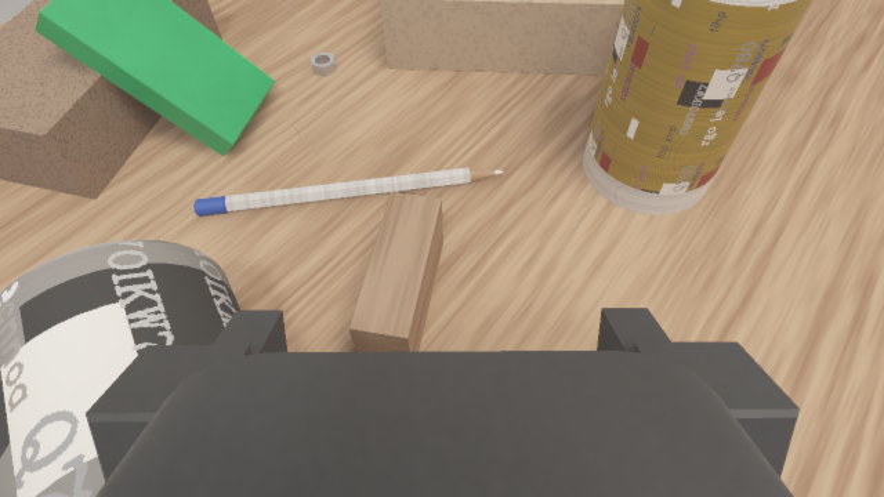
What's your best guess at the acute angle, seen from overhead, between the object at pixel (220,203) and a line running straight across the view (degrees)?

8

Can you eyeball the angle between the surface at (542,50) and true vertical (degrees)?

0

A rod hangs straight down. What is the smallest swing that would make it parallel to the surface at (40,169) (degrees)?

0

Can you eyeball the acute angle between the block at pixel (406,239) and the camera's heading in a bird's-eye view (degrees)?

12

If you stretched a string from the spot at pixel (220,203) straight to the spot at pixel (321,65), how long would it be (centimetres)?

10.7

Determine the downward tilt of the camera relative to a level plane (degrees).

55

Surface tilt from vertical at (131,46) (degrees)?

48

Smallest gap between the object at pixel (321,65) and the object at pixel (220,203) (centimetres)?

8.8

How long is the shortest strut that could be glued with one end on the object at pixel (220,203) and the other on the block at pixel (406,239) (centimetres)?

2.5

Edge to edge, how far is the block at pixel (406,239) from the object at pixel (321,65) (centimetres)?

12.4

